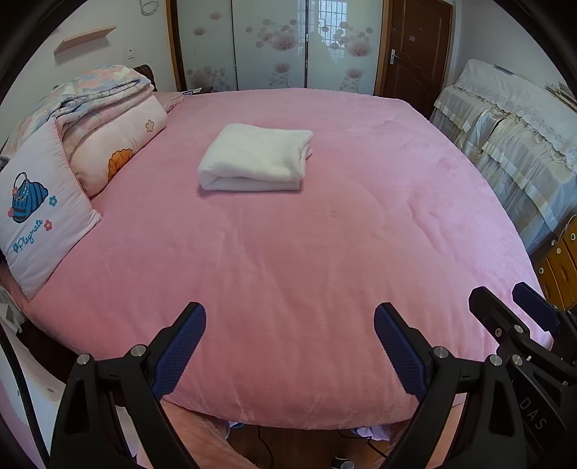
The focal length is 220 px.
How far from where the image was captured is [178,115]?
104.3cm

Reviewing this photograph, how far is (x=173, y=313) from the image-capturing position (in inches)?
10.27

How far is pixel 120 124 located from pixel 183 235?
760 millimetres

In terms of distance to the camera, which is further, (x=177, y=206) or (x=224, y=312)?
(x=177, y=206)

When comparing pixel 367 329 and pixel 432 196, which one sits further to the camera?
pixel 432 196

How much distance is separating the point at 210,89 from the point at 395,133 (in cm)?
198.5

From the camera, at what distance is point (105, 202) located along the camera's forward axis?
49.2 centimetres

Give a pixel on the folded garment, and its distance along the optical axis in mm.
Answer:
[254,158], 410 mm

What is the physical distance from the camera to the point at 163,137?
827 mm

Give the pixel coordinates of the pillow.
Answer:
(39, 216)

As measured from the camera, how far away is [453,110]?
3.973 feet

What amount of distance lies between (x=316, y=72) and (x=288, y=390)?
2409 millimetres

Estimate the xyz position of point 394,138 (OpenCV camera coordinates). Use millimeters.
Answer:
(427, -422, 735)

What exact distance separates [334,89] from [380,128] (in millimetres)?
1482

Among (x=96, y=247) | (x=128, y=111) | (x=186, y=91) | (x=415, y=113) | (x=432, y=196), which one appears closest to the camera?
(x=96, y=247)

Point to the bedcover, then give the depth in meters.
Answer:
(324, 252), 0.315 meters

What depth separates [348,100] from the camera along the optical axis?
1.147 m

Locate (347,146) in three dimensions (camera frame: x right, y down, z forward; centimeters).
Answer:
(20.3, -33.0, 67.5)

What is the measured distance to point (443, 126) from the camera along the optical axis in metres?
1.428

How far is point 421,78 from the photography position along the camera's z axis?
6.208 feet
